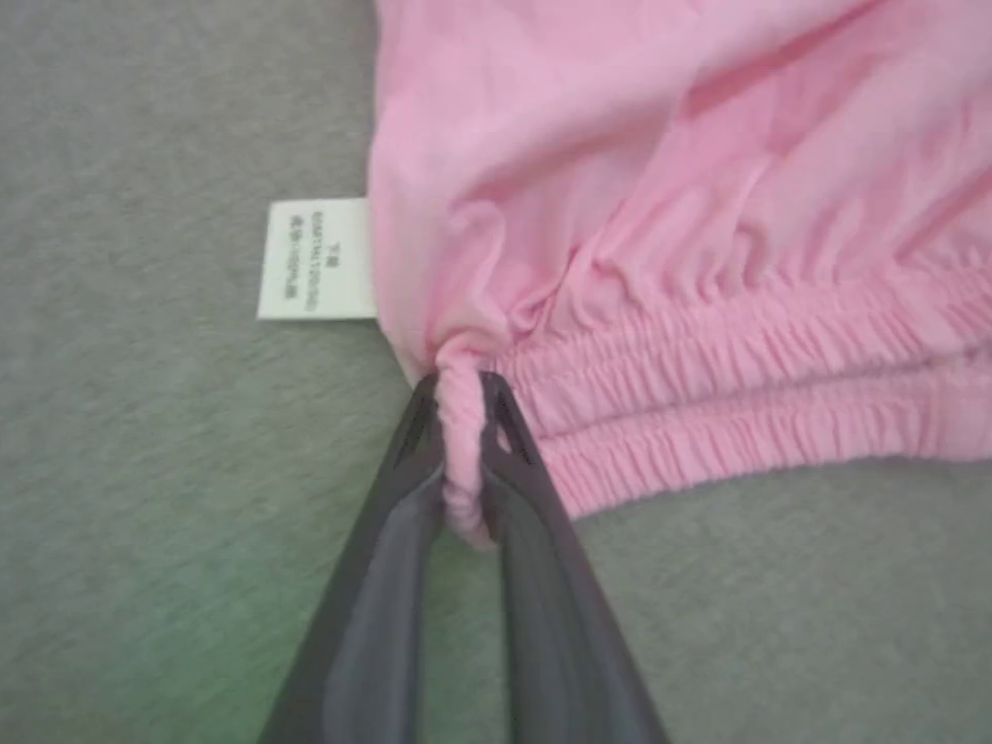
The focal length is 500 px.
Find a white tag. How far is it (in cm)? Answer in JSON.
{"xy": [318, 259], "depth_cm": 10.5}
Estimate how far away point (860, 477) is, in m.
0.101
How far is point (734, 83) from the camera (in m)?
0.113
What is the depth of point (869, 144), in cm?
10.8
